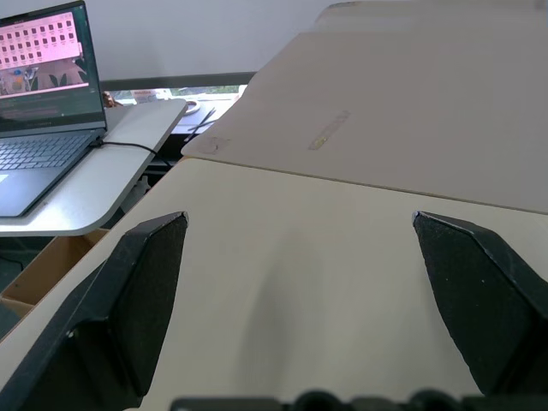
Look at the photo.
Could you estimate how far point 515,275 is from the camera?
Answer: 0.065 m
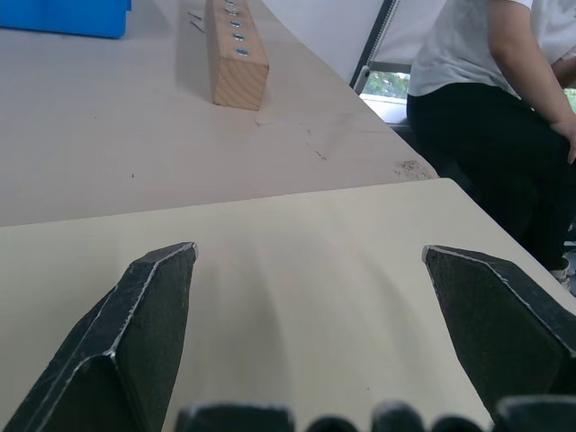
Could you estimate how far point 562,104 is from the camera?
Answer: 0.856 m
